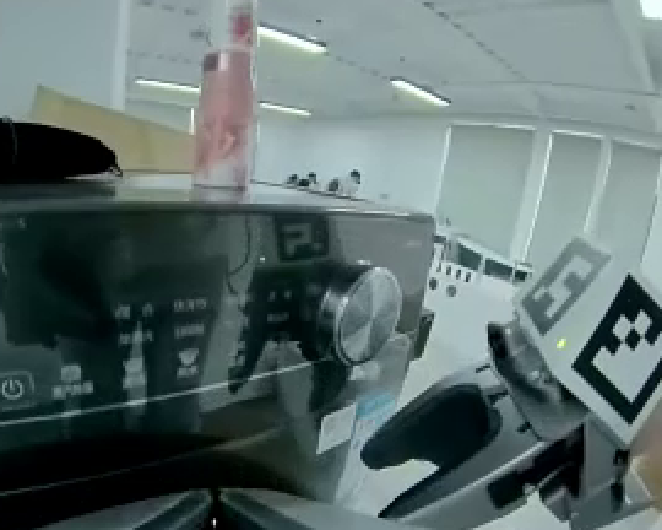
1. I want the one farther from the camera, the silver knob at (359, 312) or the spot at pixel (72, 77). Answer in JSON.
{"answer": "spot at pixel (72, 77)"}
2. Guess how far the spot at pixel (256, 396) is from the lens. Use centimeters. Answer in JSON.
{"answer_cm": 20.3}
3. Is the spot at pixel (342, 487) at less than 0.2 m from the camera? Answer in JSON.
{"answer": false}
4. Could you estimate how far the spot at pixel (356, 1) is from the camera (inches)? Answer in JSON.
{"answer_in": 123.6}
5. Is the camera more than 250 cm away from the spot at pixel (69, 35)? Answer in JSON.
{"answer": false}
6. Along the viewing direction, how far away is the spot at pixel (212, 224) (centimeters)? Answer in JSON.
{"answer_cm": 16.5}
